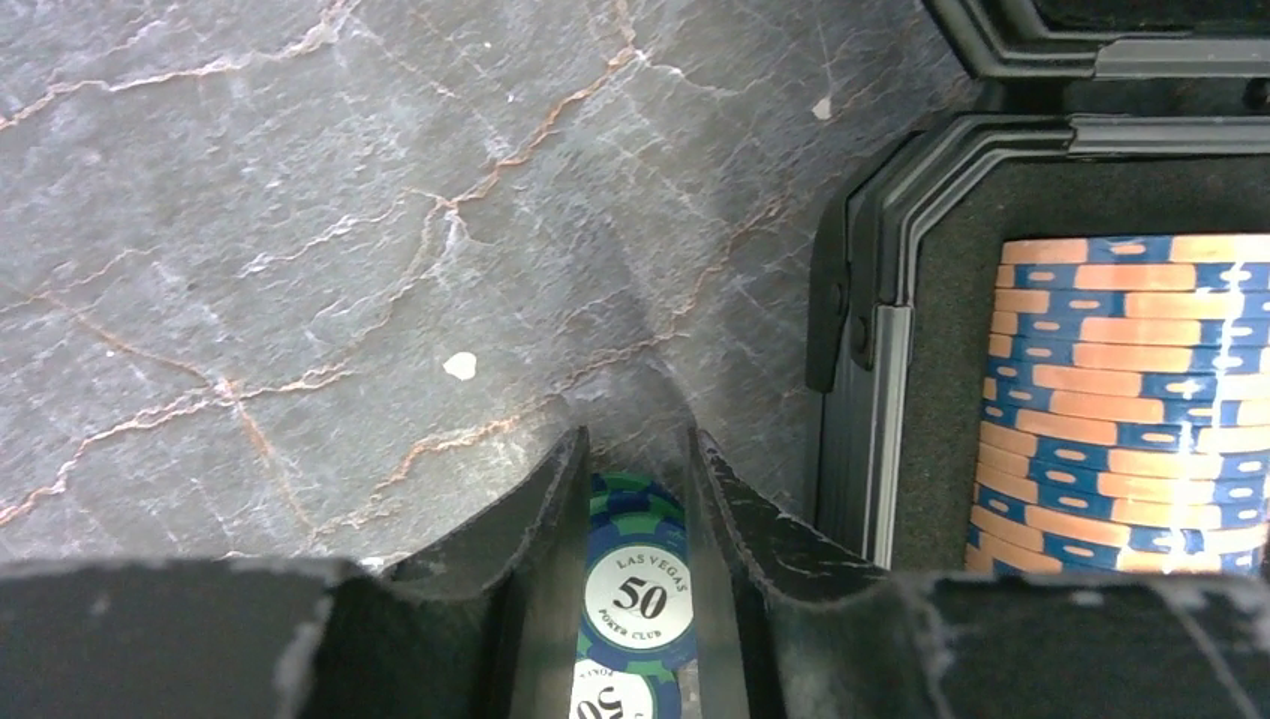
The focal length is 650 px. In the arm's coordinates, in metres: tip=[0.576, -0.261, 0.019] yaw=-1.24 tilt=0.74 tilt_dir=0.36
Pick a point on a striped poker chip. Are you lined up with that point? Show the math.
Striped poker chip: pixel (1206, 412)
Going straight down, the gripper lands at: (637, 440)
Offset right in the image ≈ 0.073 m
Offset up in the image ≈ 0.021 m
Image right, in the arm's axes = (cos(yaw), sin(yaw)) = (cos(-1.24), sin(-1.24)) = (0.325, -0.946)
Image up, in the arm's axes = (-sin(yaw), cos(yaw)) = (0.946, 0.325)
Move = offset right * image right + offset up * image up = 0.073 * (0.325, -0.946) + 0.021 * (0.946, 0.325) = (0.044, -0.062) m
New position = tip + move = (0.576, -0.261) + (0.044, -0.062) = (0.620, -0.323) m
Length of the move = sqrt(0.044^2 + (-0.062)^2) = 0.076 m
Lined up (within 0.02 m)? 0.076 >= 0.02, so no
